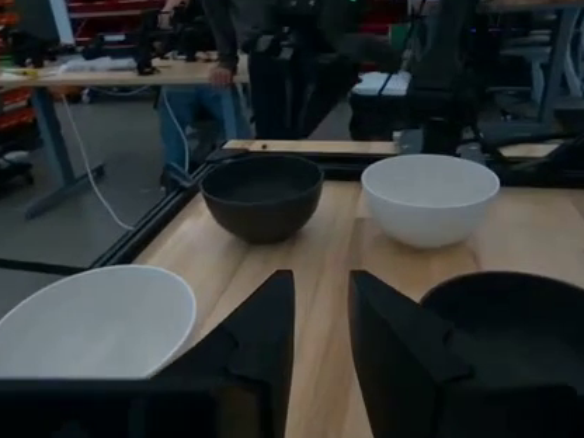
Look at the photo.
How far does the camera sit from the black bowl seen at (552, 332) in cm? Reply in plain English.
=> Measured from the camera, the black bowl seen at (552, 332) is 34.0 cm away.
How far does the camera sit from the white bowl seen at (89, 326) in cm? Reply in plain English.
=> Measured from the camera, the white bowl seen at (89, 326) is 38.3 cm away.
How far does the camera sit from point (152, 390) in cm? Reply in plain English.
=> Measured from the camera, point (152, 390) is 3.6 cm away.
